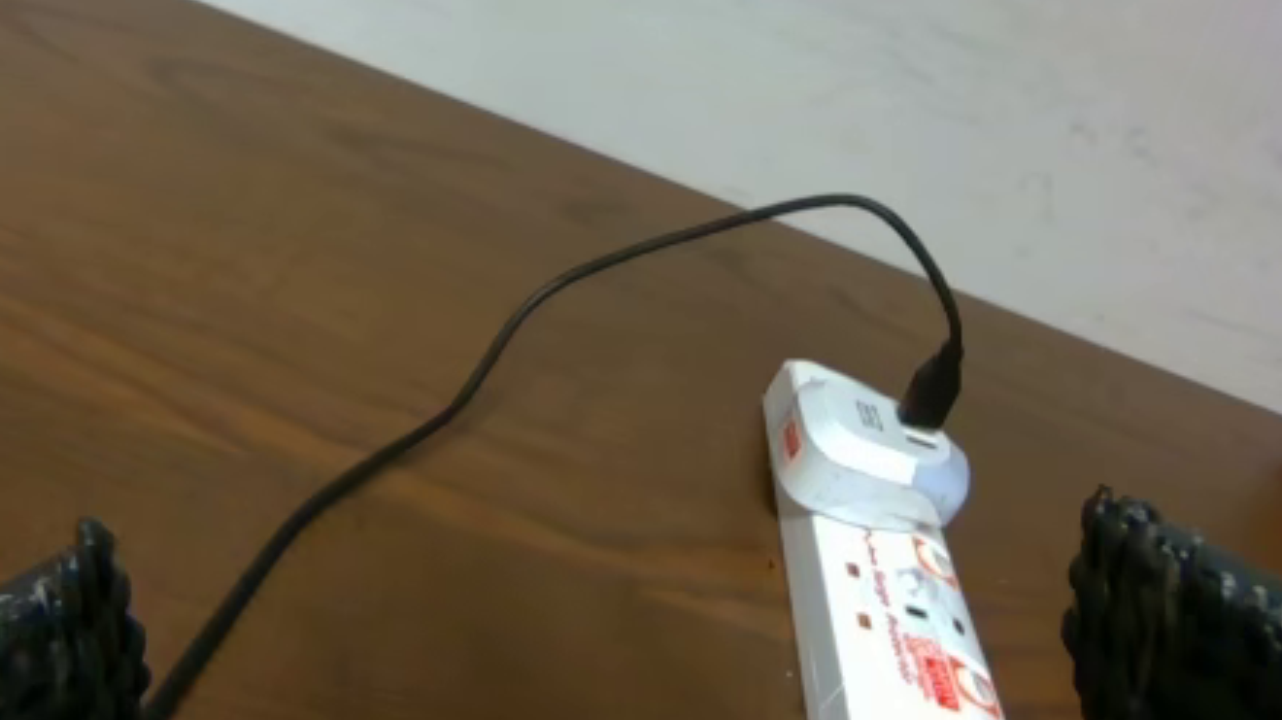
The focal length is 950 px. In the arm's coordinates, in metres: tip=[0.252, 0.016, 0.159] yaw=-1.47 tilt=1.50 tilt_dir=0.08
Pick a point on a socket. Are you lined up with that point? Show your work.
Socket: at (898, 628)
Going straight down, the gripper lands: below the image
Gap right in the image ~ 0.158 m
Gap up in the image ~ 0.153 m
Image right, in the arm's axes = (cos(yaw), sin(yaw)) = (cos(-1.47), sin(-1.47)) = (0.101, -0.995)
Image up, in the arm's axes = (-sin(yaw), cos(yaw)) = (0.995, 0.101)
Move = gap right * image right + gap up * image up = 0.158 * (0.101, -0.995) + 0.153 * (0.995, 0.101) = (0.168, -0.142) m
Target = tip + move = (0.252, 0.016) + (0.168, -0.142) = (0.420, -0.126) m
Length of the move = sqrt(0.168**2 + (-0.142)**2) = 0.220 m
Lined up (within 0.02 m)? 0.220 >= 0.02, so no
